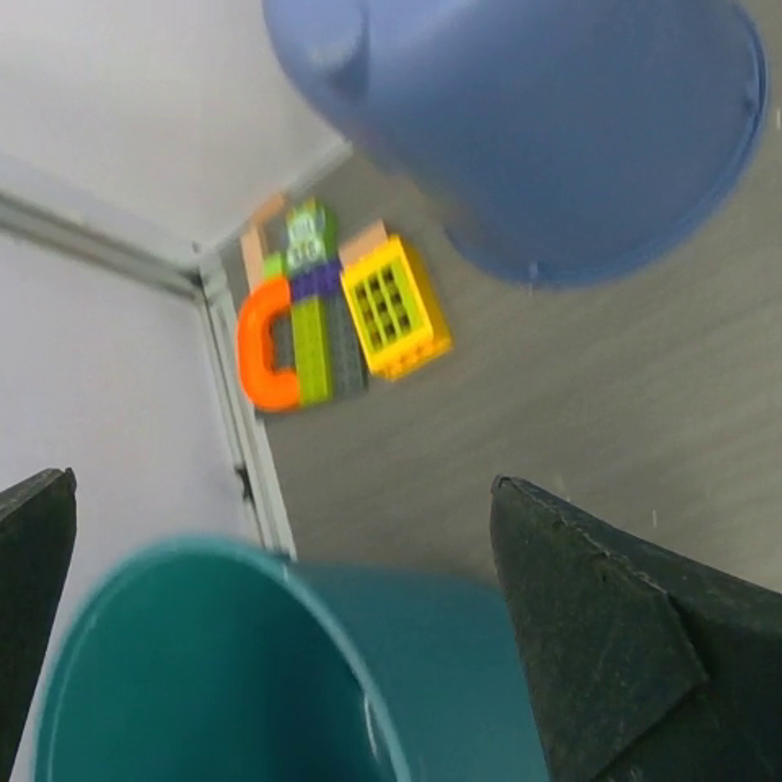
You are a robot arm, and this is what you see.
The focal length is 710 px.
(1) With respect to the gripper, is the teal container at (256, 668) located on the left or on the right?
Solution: Measured against the claw, the teal container at (256, 668) lies left.
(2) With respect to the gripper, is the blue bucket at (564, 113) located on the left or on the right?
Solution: With the gripper as reference, the blue bucket at (564, 113) sits to the right.
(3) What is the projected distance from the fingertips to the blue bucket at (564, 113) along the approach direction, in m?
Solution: The forward distance from the fingertips along the gripper's pointing direction to the blue bucket at (564, 113) is 0.253 m.
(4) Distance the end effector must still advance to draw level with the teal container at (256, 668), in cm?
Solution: Measured along the approach axis, the fingertips are short of the teal container at (256, 668) by 7.8 cm.
